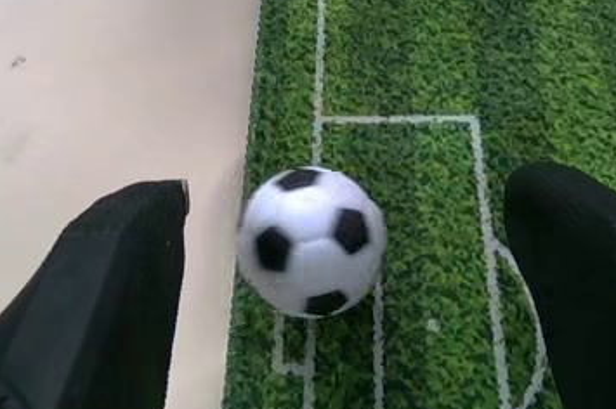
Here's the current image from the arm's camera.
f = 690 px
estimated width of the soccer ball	2.2 centimetres
